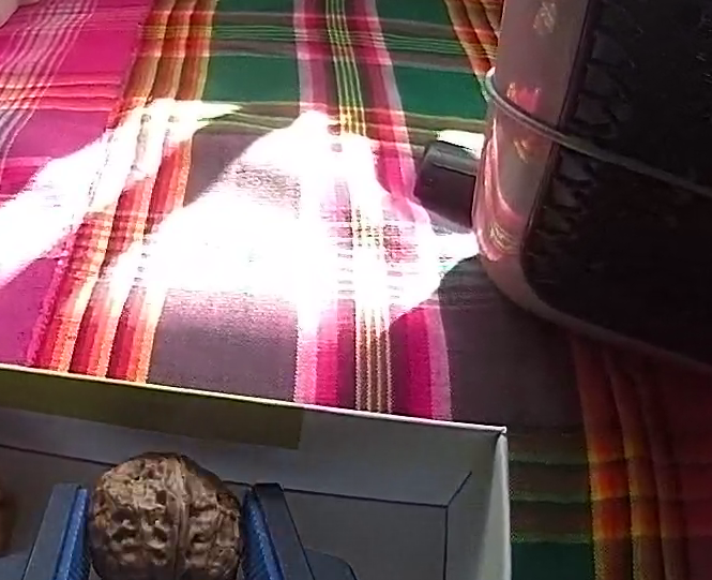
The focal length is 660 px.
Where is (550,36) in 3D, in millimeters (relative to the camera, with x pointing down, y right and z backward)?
(-50, 42, -124)

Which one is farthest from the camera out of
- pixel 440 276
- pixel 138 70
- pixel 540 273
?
pixel 138 70

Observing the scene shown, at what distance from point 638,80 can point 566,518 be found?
0.10 m

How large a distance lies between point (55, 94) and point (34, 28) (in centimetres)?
6.4

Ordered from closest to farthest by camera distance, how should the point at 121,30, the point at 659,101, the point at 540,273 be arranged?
the point at 659,101 → the point at 540,273 → the point at 121,30

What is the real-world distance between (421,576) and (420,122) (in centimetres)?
16.1

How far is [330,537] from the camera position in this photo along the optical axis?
5.21 inches

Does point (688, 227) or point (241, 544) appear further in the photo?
point (688, 227)

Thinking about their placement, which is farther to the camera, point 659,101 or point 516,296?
point 516,296

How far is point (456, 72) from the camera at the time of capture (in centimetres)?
26.5

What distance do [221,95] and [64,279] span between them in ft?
0.33

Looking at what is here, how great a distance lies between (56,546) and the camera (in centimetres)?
8.6

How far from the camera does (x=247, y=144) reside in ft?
0.70

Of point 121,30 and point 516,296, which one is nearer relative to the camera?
point 516,296

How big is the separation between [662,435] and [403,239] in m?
0.09

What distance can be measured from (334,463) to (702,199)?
0.320 ft

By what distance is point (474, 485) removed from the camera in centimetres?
12.2

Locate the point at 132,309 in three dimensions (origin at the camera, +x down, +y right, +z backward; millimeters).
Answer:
(5, -58, -166)

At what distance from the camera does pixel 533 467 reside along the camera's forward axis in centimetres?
15.3

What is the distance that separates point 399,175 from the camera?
215 mm

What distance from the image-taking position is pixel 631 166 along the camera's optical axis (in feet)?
0.43

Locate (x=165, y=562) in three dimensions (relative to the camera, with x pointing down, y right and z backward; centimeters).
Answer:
(4.4, -2.9, -9.8)

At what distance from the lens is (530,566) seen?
137 mm
